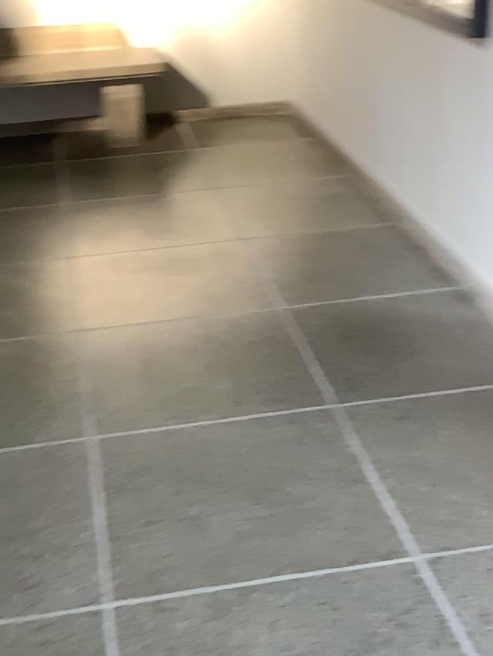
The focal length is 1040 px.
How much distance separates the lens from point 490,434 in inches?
111

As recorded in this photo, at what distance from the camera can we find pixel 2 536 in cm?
249

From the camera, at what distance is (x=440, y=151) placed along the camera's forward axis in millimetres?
3717

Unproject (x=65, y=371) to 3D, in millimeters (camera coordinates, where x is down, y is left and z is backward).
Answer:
(133, 560, -3233)

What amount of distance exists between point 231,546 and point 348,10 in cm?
292

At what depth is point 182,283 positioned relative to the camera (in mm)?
3795

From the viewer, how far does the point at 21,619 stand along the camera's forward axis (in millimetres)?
2239

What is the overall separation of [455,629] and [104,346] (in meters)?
1.58

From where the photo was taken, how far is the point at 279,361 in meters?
3.23

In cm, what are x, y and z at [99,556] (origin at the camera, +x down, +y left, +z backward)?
(52, 33, -242)

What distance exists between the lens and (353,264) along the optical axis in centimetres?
389

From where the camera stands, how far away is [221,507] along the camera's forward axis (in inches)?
101

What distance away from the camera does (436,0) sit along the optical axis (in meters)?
3.53

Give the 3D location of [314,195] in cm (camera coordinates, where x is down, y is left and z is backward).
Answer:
(-59, -30, -461)

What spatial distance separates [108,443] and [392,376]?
869 mm
